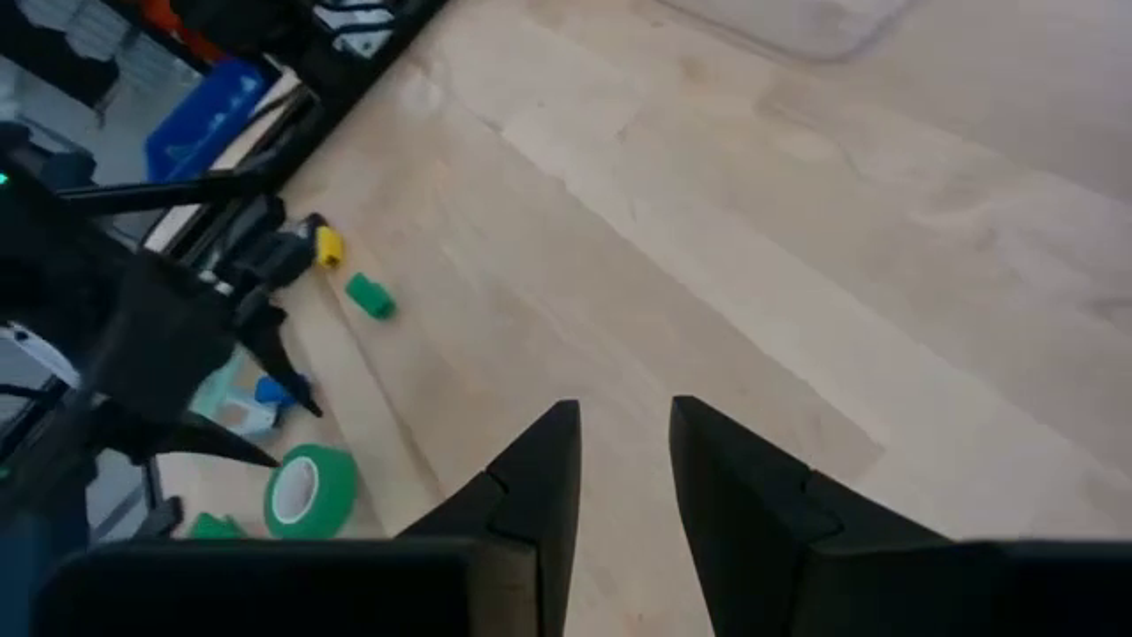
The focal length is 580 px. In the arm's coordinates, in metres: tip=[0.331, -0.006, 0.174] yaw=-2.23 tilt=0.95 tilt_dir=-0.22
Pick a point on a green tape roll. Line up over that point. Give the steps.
Green tape roll: pixel (312, 487)
Spot straight below the gripper: (805, 526)
Offset right in the image ~ -0.302 m
Offset up in the image ~ 0.038 m
Image right, in the arm's axes = (cos(yaw), sin(yaw)) = (cos(-2.23), sin(-2.23)) = (-0.612, -0.790)
Image up, in the arm's axes = (-sin(yaw), cos(yaw)) = (0.790, -0.612)
Move = offset right * image right + offset up * image up = -0.302 * (-0.612, -0.790) + 0.038 * (0.790, -0.612) = (0.215, 0.215) m
Target = tip + move = (0.331, -0.006) + (0.215, 0.215) = (0.546, 0.209) m
Distance to move = sqrt(0.215**2 + 0.215**2) = 0.304 m
Lined up before the move (within 0.02 m)? 0.304 >= 0.02, so no
